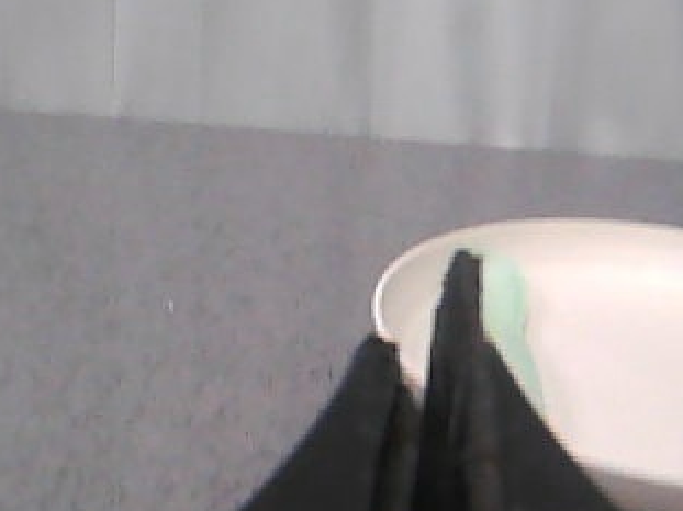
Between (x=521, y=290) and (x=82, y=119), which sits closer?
(x=521, y=290)

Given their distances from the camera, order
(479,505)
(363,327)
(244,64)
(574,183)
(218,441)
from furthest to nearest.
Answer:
(244,64) → (574,183) → (363,327) → (218,441) → (479,505)

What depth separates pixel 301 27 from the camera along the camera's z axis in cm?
75.0

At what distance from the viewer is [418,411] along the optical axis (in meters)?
0.125

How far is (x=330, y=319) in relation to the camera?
1.563ft

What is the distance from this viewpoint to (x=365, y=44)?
750 millimetres

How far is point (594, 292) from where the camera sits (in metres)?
0.492

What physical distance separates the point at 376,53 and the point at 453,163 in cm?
9.9

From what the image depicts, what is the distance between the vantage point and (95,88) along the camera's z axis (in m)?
0.779

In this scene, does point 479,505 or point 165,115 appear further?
point 165,115

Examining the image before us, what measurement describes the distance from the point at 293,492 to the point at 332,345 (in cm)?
36.3

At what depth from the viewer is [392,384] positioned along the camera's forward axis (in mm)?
111

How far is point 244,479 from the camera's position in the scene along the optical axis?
356 millimetres

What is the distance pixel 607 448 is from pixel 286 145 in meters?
0.414

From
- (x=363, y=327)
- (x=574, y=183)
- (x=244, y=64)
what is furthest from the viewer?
(x=244, y=64)

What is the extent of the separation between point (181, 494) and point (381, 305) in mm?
105

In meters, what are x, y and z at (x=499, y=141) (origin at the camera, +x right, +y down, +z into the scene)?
(0.114, -0.082, 0.768)

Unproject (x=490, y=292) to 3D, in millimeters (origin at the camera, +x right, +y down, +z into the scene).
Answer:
(65, 16, 465)

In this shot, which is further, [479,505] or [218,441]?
[218,441]

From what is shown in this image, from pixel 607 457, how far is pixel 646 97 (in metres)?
0.434

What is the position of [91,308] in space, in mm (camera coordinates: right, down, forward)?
(-106, 22, 476)

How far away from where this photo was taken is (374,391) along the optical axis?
0.110 metres

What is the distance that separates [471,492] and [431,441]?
0.085 feet
